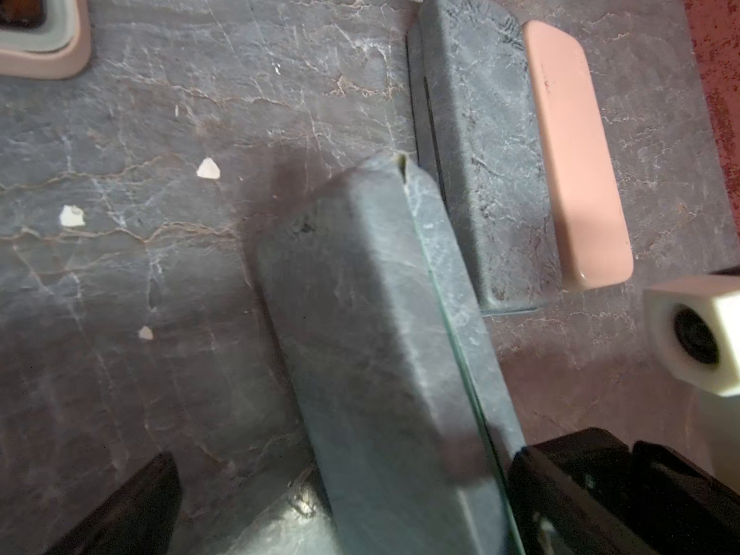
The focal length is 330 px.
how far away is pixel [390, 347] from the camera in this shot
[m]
0.088
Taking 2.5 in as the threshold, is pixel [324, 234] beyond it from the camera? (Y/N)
Y
